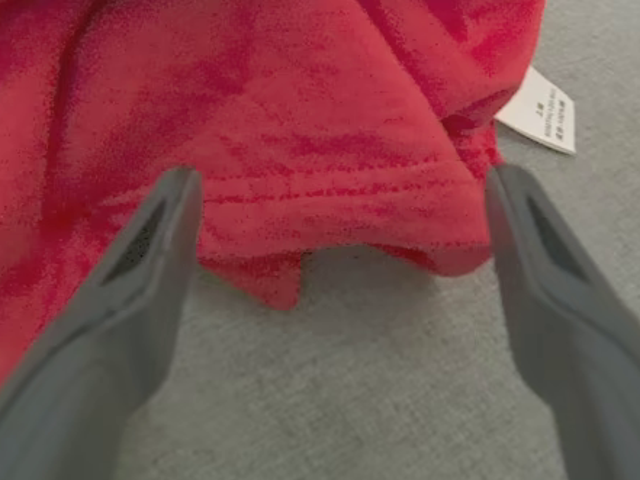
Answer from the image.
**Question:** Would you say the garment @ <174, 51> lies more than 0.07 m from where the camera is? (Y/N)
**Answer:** Y

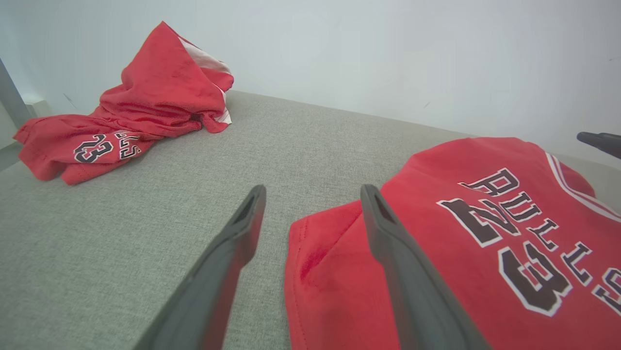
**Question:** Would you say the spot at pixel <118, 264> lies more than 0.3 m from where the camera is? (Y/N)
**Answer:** N

